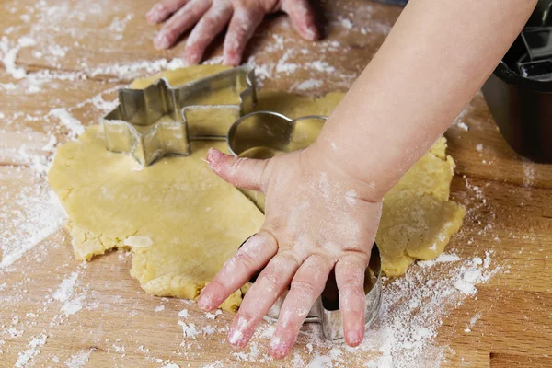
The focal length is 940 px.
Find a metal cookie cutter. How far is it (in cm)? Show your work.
Position in the image: (176, 114)
Edges: (106, 138), (253, 86)
Size in the image = sqrt((253 - 106)**2 + (138 - 86)**2) = 156 px
Physical size ~ 8.5 cm
Depth = focal length * physical size / size in the image = 940 * 8.5 / 156 = 51.2 cm
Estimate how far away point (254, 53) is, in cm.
58.4
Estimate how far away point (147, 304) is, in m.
0.435
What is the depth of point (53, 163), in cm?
49.5
